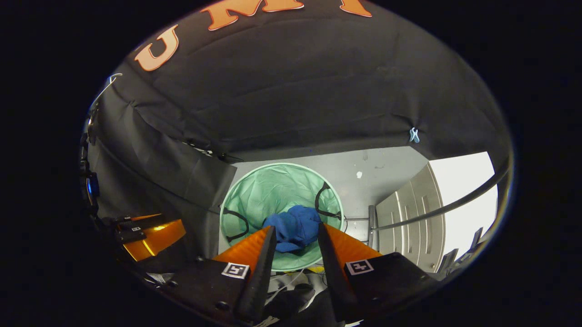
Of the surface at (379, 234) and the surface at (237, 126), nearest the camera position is the surface at (379, 234).
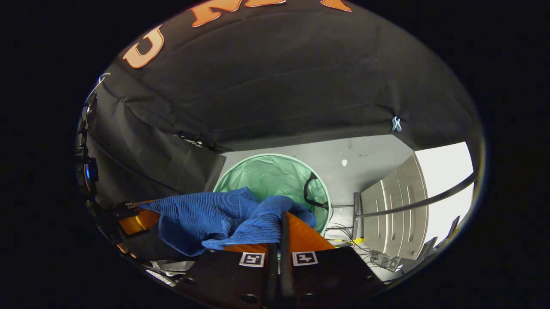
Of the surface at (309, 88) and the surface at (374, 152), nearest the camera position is the surface at (309, 88).
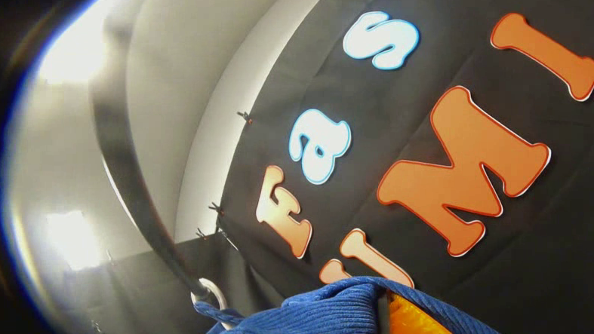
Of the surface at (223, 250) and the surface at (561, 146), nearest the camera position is the surface at (561, 146).
